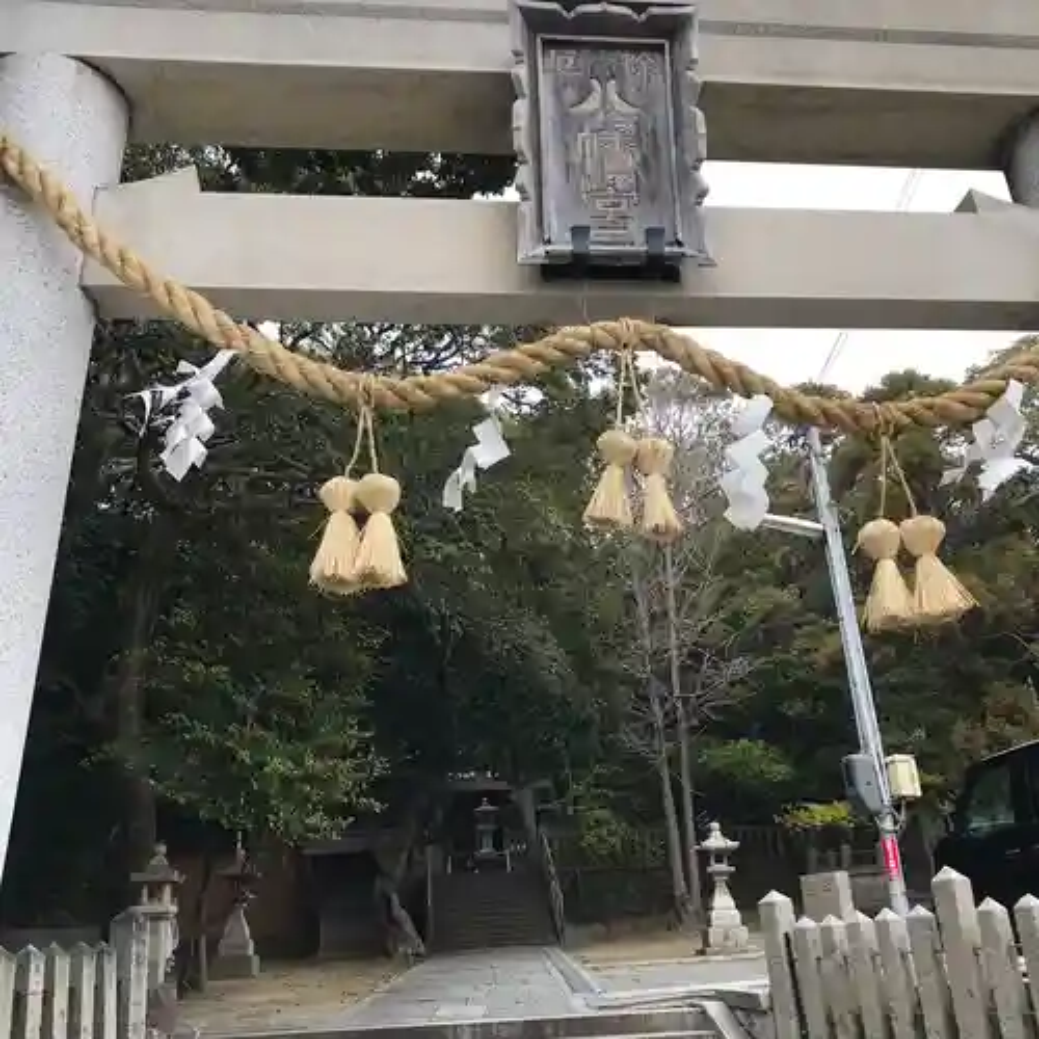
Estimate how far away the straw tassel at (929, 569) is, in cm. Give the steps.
Opposite edges: (928, 515), (946, 619)
Actual size ≈ 25.3 cm
Size in the image = √((946 − 928)² + (619 − 515)²) = 106 px
Focal length ≈ 1060 px
Depth = focal length × actual size / size in the image = 1060 × 25.3 / 106 = 253.0 cm
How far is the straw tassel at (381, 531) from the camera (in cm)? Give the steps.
Opposite edges: (374, 472), (382, 588)
Actual size ≈ 26.6 cm
Size in the image = √((382 − 374)² + (588 − 472)²) = 116 px
Depth = focal length × actual size / size in the image = 1060 × 26.6 / 116 = 243.1 cm
